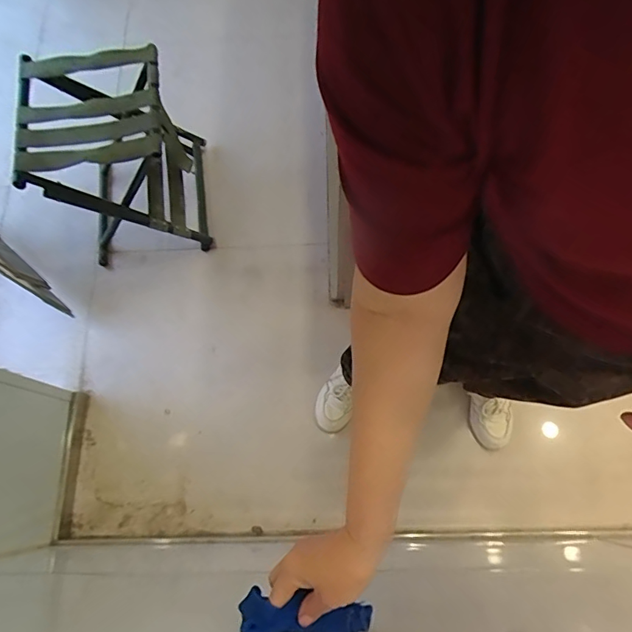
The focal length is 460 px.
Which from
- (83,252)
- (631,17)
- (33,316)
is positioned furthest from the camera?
(83,252)

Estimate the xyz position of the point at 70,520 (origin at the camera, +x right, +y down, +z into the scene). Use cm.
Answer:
(-56.5, 47.2, 105.2)

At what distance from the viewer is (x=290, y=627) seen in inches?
16.43

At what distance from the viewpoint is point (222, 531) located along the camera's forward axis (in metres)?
1.04

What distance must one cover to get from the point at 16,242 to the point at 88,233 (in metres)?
0.23

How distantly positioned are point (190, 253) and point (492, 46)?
110.7 centimetres

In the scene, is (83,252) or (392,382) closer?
(392,382)

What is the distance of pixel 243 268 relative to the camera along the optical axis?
1.23 meters

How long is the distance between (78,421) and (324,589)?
0.91 m

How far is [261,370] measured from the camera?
116.9 centimetres

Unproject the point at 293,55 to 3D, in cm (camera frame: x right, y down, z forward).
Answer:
(-5.9, -69.2, 125.3)

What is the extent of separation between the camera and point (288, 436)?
1.13 metres

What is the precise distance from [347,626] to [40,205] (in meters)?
1.07

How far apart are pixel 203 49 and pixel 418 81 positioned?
4.885ft

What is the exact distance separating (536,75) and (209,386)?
1061 millimetres

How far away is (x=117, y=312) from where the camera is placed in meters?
1.17

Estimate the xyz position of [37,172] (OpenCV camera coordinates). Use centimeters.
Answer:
(-57.6, -29.7, 96.4)

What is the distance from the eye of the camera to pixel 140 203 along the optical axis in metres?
1.08

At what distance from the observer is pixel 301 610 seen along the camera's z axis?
419mm

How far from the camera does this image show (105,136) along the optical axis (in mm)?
1008

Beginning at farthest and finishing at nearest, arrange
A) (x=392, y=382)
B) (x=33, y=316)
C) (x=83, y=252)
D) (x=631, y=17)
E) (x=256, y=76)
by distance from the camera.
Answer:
(x=256, y=76) > (x=83, y=252) > (x=33, y=316) > (x=392, y=382) > (x=631, y=17)

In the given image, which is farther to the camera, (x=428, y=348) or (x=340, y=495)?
(x=340, y=495)

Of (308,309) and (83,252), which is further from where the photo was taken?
(83,252)
